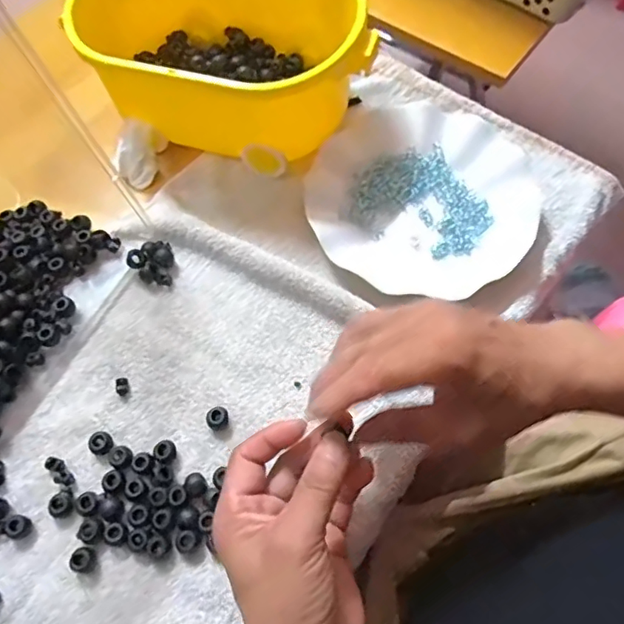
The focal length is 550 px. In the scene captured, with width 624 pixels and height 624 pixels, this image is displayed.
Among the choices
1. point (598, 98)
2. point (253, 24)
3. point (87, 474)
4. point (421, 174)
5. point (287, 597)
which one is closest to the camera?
point (287, 597)

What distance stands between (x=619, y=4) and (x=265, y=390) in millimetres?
1399

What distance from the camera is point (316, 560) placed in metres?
0.277

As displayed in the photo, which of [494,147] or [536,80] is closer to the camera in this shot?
[494,147]

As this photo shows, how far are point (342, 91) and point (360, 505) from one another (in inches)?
14.03

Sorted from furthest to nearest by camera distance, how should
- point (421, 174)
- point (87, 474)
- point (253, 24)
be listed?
point (253, 24), point (421, 174), point (87, 474)

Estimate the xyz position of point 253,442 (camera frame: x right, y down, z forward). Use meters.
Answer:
(-0.035, 0.077, 0.327)

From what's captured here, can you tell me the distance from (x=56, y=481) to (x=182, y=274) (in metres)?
0.177

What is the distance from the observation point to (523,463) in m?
0.420

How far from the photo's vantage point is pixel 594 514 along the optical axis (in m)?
0.369

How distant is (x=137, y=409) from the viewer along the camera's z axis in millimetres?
401

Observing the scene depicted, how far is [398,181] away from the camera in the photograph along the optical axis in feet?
1.542

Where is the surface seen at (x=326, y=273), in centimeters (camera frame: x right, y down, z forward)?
(1.2, -3.1, 44.2)

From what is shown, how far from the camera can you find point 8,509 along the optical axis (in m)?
0.371

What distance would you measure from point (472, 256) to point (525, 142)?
0.139m

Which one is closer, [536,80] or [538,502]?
[538,502]

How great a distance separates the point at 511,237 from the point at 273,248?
191 mm

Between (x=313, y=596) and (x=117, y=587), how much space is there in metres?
0.153

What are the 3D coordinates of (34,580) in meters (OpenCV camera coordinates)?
(-0.178, 0.172, 0.355)

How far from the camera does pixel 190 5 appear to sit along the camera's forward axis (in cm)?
51.6

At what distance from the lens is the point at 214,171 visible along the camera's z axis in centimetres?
48.7

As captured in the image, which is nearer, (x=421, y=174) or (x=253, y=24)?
(x=421, y=174)

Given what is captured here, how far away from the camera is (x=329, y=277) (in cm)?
43.6
